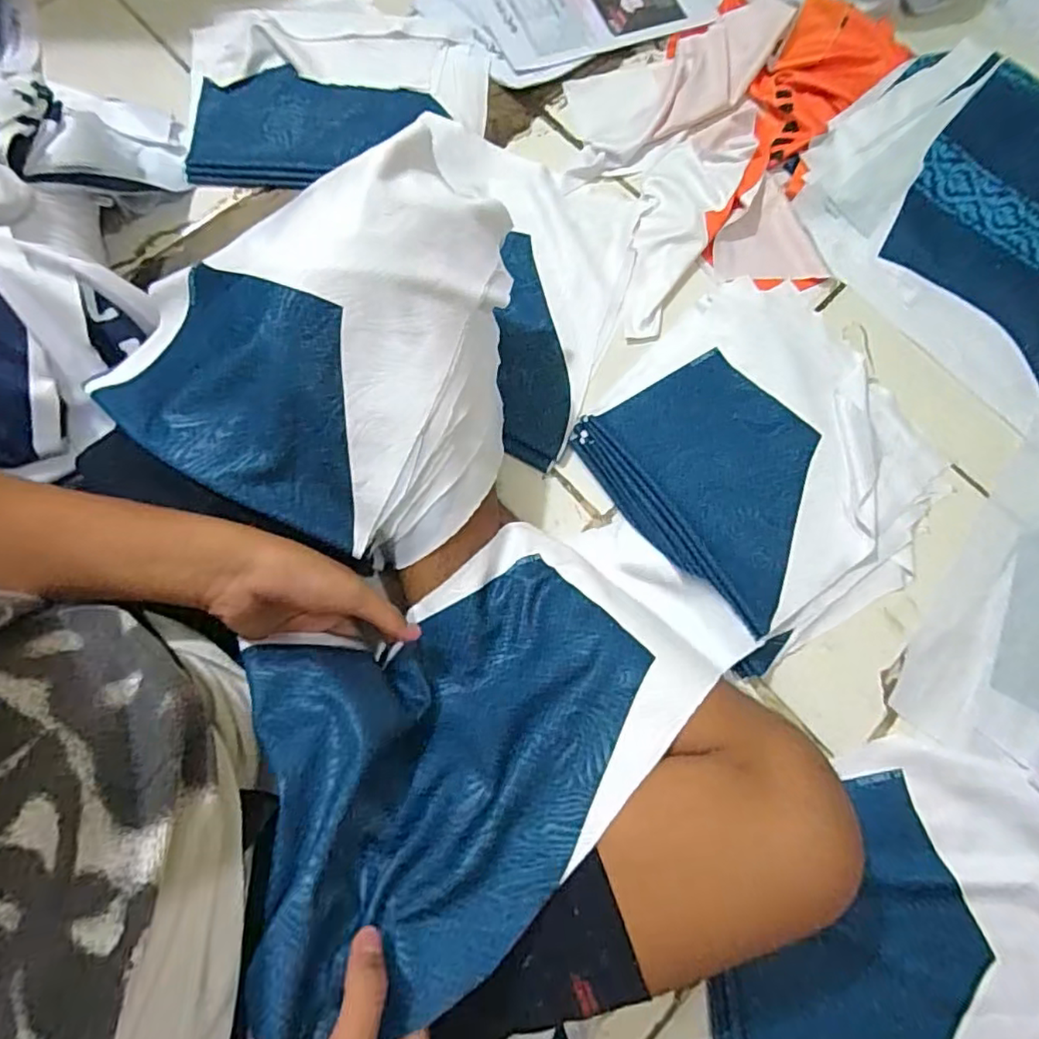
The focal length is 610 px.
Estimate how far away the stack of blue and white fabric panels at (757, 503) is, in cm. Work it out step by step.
Edge pixels: (664, 335), (904, 587)
Physical size ≈ 34.0 cm
Size in pixels = √((904 - 664)² + (587 - 335)²) = 348 px
Depth = focal length × physical size / size in pixels = 610 × 34.0 / 348 = 59.6 cm
